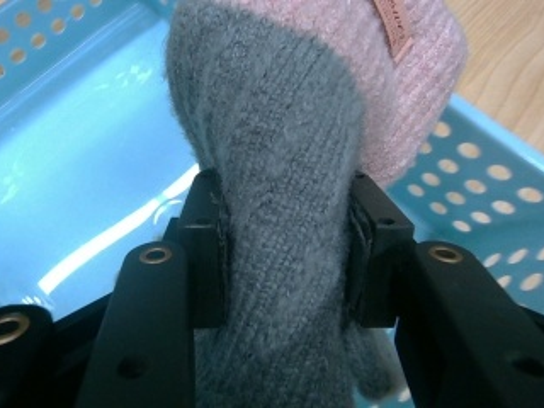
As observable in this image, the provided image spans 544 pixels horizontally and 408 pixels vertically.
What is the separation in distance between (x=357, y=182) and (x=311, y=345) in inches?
1.64

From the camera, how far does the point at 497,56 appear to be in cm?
26.9

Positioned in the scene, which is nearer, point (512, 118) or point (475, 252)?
point (475, 252)

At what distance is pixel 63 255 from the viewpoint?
0.651 ft

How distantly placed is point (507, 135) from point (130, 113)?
0.661ft

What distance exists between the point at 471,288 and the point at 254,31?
70 millimetres

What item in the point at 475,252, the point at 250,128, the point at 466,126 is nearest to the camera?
the point at 250,128

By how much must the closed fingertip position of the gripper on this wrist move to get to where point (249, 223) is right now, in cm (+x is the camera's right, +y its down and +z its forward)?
(-1.0, 0.2, -2.8)

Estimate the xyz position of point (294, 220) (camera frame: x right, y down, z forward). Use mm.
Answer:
(5, 4, 83)

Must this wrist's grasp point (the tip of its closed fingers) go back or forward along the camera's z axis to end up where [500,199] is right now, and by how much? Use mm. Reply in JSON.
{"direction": "forward", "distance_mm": 56}

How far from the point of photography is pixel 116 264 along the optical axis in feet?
0.658

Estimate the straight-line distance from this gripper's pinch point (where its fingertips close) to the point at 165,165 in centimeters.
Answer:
13.2

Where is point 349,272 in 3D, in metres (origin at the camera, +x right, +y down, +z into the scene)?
(0.018, 0.016, 0.089)

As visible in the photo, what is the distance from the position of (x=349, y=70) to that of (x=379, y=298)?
53 millimetres

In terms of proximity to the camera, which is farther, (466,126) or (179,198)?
(179,198)

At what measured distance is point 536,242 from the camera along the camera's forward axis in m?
0.158

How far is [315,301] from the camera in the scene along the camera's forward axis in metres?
0.082

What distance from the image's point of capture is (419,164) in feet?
0.611

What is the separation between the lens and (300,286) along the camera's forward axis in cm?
8.1

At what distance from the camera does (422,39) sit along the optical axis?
0.094 metres

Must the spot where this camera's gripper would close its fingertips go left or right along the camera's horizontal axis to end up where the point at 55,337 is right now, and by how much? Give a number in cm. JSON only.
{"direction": "left", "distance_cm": 4.2}

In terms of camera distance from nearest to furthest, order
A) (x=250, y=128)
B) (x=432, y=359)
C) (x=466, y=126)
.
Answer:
(x=432, y=359) → (x=250, y=128) → (x=466, y=126)

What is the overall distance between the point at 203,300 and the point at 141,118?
0.588 feet

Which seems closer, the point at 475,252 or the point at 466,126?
the point at 466,126

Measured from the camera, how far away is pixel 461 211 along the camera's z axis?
19.0 cm

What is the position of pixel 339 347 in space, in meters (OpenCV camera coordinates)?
(0.015, 0.033, 0.086)

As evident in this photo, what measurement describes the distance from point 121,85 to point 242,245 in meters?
0.196
